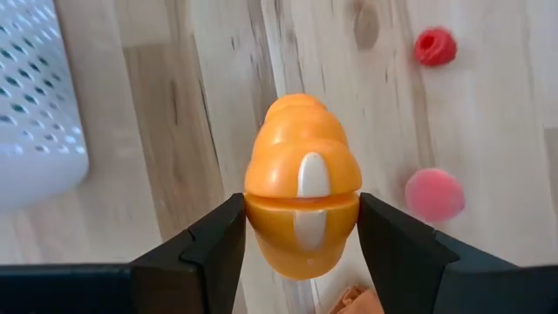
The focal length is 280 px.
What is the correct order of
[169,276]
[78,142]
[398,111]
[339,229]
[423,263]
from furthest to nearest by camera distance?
1. [398,111]
2. [78,142]
3. [339,229]
4. [423,263]
5. [169,276]

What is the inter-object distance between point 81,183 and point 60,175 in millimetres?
37

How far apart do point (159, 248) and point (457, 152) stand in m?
0.20

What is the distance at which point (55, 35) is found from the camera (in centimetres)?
16.6

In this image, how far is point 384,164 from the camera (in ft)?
0.62

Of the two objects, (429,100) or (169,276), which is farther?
(429,100)

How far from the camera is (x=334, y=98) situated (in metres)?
0.18

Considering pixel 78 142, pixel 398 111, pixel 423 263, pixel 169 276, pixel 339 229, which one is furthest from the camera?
pixel 398 111

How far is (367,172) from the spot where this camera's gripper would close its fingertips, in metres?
0.09

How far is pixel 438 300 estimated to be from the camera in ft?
0.20

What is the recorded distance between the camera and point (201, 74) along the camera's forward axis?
0.18 meters

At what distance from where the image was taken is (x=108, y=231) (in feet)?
0.57

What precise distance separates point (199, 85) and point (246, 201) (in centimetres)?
10.6

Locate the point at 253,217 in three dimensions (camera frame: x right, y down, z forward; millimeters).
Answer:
(-9, 20, 97)

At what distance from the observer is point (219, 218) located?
81 mm

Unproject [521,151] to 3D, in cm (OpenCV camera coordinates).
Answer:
(16.9, -0.6, 19.6)

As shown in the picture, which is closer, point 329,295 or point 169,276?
point 169,276

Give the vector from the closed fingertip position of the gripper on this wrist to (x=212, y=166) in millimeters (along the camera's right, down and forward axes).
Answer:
(-53, -15, 69)

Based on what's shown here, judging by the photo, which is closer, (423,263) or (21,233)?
(423,263)

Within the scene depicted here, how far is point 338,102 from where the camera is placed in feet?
0.60

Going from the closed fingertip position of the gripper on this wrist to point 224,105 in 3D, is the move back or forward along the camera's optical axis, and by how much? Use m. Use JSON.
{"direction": "forward", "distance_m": 0.068}

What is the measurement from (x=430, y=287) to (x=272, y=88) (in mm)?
144

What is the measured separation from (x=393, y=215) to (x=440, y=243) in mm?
19

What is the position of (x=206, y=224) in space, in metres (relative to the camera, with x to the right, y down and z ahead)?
(-0.020, 0.018, 0.076)

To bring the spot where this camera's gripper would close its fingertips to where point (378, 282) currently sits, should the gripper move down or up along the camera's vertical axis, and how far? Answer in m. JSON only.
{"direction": "down", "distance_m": 0.018}

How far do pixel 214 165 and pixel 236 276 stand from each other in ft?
0.33

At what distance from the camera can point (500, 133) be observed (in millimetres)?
194
